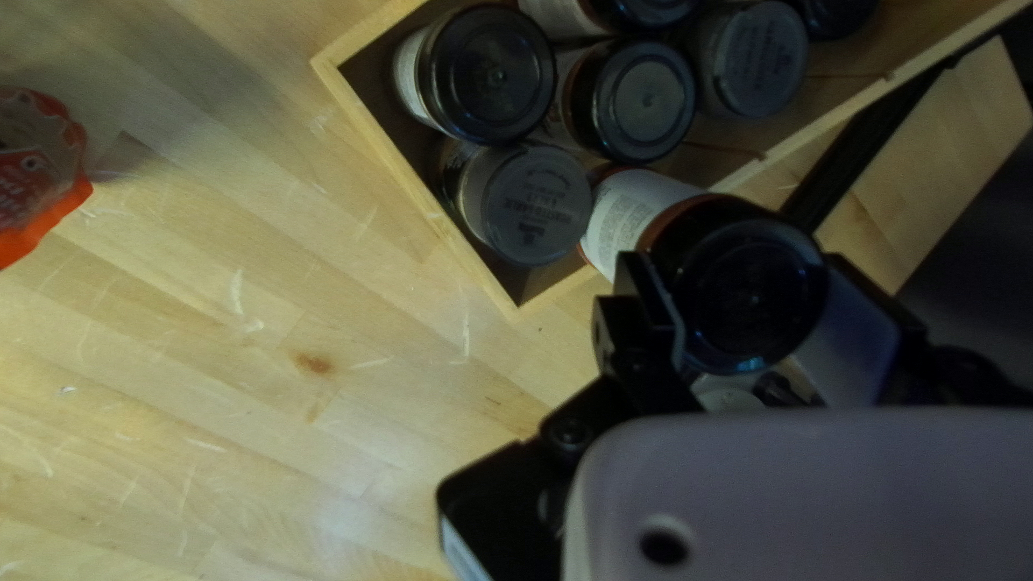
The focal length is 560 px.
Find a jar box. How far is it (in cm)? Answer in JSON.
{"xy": [862, 65], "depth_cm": 26.5}
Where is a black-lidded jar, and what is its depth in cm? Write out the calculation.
Position in the image: (622, 110)
Opposite edges: (604, 157), (636, 39)
Apparent size = √((636 - 604)² + (157 - 39)²) = 122 px
Actual size ≈ 4.1 cm
Depth = focal length × actual size / apparent size = 560 × 4.1 / 122 = 18.8 cm
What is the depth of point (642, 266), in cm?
16.0
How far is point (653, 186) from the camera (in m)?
0.186
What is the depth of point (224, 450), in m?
0.312
